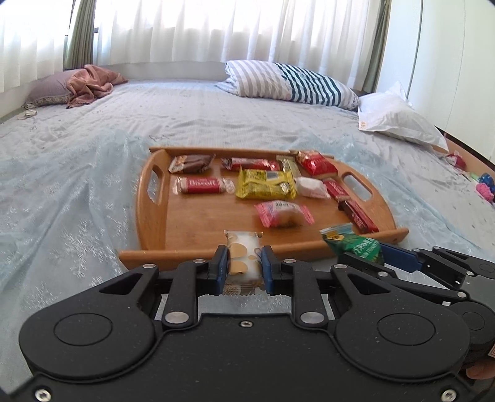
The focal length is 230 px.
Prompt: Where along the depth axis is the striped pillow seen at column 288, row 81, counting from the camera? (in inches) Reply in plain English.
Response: The striped pillow seen at column 288, row 81 lies at roughly 47.6 inches from the camera.

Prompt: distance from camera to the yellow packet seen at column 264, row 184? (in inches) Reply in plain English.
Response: Along the camera's viewing axis, the yellow packet seen at column 264, row 184 is 13.4 inches out.

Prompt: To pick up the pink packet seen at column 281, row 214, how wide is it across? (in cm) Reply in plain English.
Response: The pink packet seen at column 281, row 214 is roughly 3.2 centimetres across.

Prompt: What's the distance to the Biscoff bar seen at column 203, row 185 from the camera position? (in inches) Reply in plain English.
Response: Seen from the camera, the Biscoff bar seen at column 203, row 185 lies at a depth of 12.8 inches.

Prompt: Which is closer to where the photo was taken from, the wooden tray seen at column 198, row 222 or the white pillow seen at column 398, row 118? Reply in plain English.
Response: Of the two, the wooden tray seen at column 198, row 222 and the white pillow seen at column 398, row 118, the one nearest the camera is the wooden tray.

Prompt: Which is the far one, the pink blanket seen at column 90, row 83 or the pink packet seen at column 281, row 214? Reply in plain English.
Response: Of the two, the pink blanket seen at column 90, row 83 and the pink packet seen at column 281, row 214, the farther is the pink blanket.

